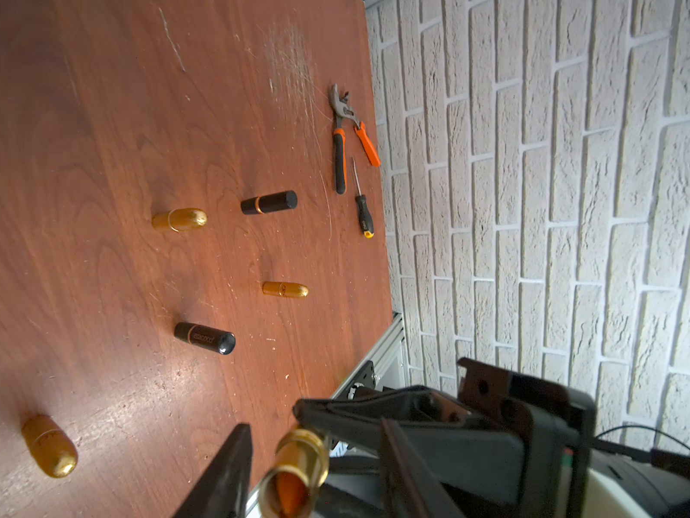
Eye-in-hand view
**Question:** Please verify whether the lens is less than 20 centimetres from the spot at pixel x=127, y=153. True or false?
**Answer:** False.

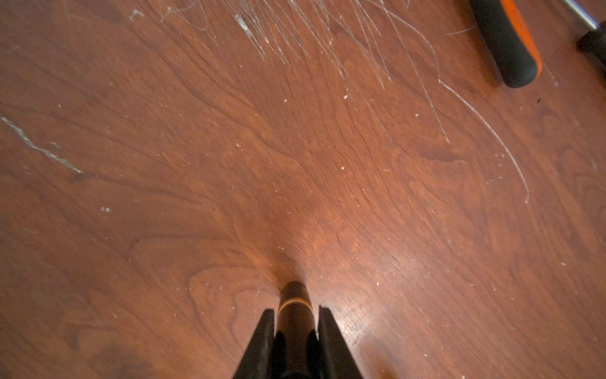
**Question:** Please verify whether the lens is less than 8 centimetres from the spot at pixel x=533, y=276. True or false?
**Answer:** False.

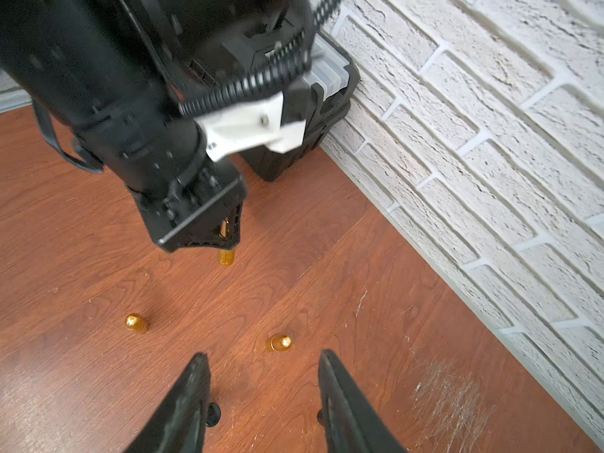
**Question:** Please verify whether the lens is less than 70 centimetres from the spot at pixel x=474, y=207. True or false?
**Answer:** True.

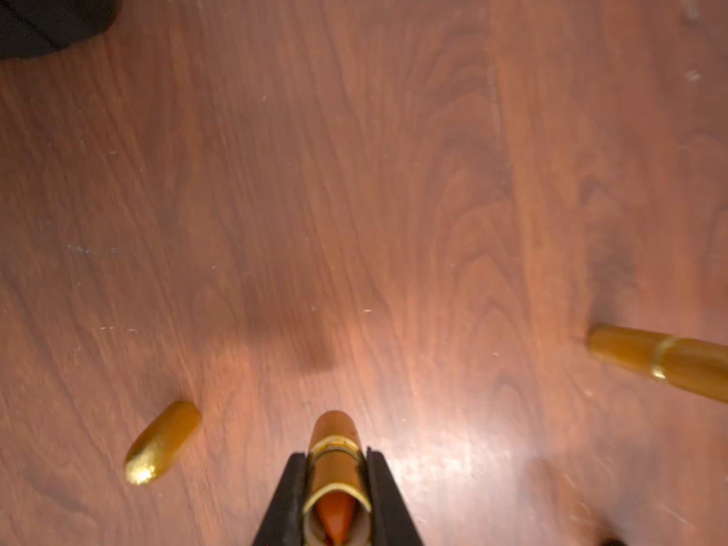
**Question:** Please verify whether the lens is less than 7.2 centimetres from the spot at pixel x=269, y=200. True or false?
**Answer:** False.

